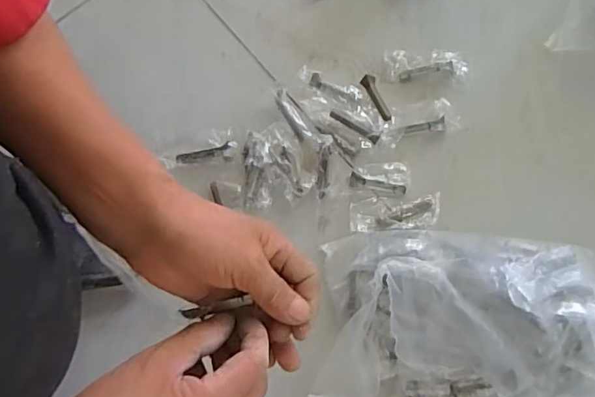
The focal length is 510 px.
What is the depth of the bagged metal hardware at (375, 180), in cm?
53.6
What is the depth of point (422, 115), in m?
0.542
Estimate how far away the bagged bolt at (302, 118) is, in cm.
54.0
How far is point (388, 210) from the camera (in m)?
0.523
